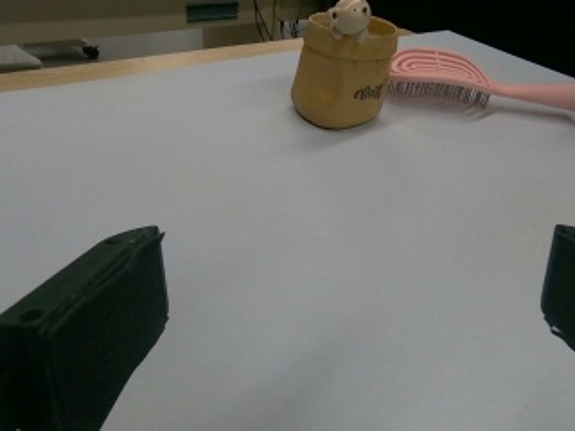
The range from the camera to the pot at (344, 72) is 302 millimeters.
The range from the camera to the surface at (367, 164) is 298 millimeters.
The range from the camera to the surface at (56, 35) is 1244 millimeters.
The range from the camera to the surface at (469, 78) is 382 millimeters.
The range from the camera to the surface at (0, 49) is 1608 millimeters.
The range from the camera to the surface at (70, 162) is 267 millimeters.
